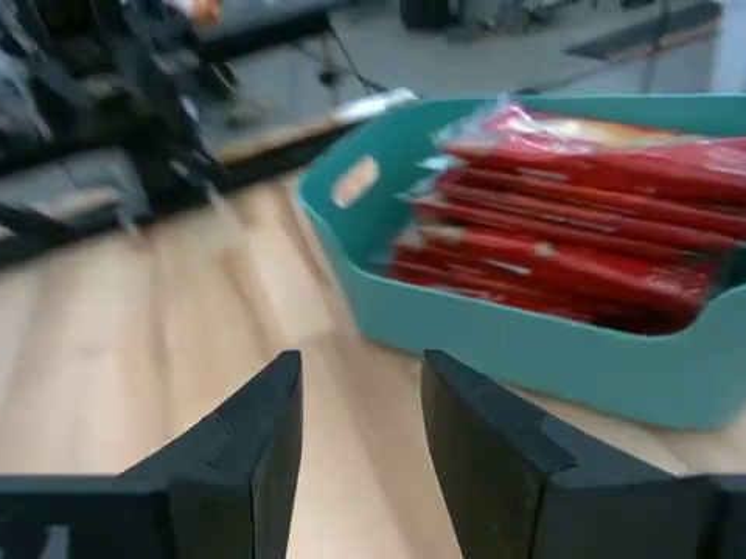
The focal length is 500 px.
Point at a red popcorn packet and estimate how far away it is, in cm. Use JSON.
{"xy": [662, 288], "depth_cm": 25.7}
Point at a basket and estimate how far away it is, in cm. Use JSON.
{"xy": [681, 379], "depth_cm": 23.1}
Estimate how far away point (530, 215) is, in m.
0.296
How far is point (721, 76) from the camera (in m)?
2.002
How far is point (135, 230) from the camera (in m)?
0.589
